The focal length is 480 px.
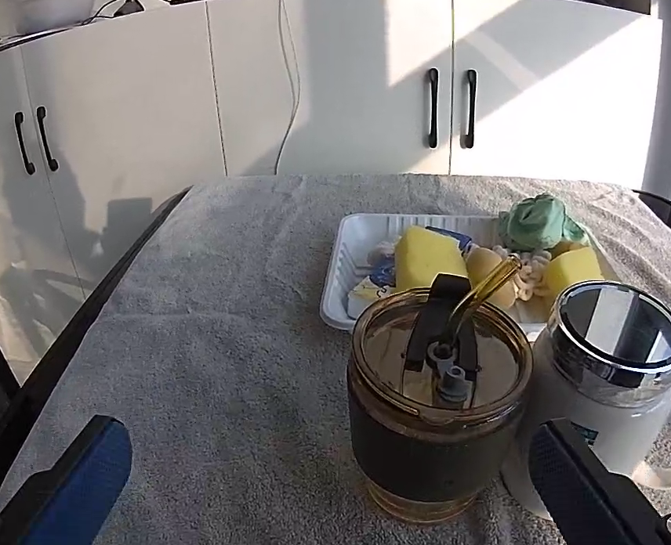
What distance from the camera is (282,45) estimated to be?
700mm

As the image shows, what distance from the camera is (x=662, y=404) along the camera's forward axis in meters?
0.193

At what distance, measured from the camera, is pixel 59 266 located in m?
0.947

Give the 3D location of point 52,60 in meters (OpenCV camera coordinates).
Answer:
(-0.514, -0.391, 0.712)

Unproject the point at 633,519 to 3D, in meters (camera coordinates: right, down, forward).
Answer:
(0.054, 0.044, 0.066)

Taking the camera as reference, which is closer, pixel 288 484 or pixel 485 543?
pixel 485 543

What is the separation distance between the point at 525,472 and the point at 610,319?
0.098 m

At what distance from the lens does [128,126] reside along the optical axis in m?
0.779

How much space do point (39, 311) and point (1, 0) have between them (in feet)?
2.902

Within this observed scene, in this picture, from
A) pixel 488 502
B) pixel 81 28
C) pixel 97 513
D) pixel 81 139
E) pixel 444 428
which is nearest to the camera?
pixel 97 513

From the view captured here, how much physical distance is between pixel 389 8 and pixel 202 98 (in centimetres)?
33.8

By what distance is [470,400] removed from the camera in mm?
199

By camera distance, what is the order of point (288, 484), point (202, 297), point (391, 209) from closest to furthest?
point (288, 484) → point (202, 297) → point (391, 209)

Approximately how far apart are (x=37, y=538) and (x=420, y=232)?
380mm

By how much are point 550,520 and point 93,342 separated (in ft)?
1.283

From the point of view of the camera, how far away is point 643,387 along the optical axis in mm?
183

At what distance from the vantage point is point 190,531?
0.803 feet

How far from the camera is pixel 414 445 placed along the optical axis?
0.647ft

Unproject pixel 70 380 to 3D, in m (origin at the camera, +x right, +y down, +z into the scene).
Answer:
(-0.222, 0.090, 0.356)

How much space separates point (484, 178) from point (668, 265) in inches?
12.03

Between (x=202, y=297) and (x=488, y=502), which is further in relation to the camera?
(x=202, y=297)

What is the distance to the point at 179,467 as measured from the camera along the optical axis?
28.5 cm
